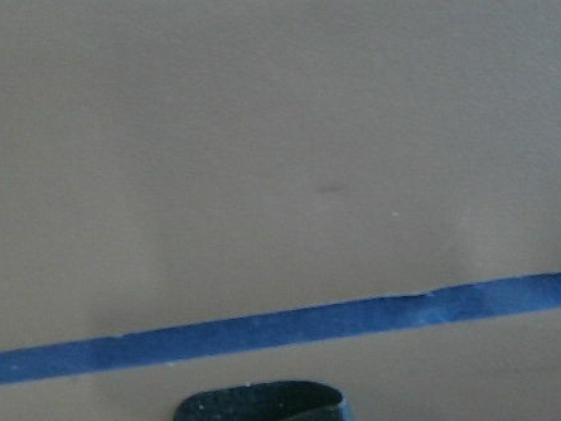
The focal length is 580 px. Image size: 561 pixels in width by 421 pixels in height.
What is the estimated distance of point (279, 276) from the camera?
16.1 centimetres

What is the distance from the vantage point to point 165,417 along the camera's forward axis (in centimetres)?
17.2

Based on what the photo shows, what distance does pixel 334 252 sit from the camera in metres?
0.158

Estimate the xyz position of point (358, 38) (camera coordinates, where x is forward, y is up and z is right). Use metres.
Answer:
(0.148, 0.044, 0.020)

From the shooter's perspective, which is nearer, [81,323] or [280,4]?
[280,4]

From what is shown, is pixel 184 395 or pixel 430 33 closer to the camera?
pixel 430 33

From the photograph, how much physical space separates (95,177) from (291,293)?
63 millimetres

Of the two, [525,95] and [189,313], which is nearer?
[525,95]

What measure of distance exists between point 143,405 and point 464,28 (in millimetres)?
137

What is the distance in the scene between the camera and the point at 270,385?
16.5 cm

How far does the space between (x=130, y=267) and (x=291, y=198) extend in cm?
5.0

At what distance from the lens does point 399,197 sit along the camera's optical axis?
15.4 cm

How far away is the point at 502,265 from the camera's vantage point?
15.3cm

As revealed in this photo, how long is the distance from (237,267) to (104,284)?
0.127 ft

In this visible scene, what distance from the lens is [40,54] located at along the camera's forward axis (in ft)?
0.521

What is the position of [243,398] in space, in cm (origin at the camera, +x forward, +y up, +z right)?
(16.7, -5.4, -1.0)

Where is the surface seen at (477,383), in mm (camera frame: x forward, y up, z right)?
(159, -48, 55)

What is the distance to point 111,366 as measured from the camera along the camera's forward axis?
0.171m

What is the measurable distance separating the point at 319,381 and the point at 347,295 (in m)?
0.027

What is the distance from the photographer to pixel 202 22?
15.2 cm
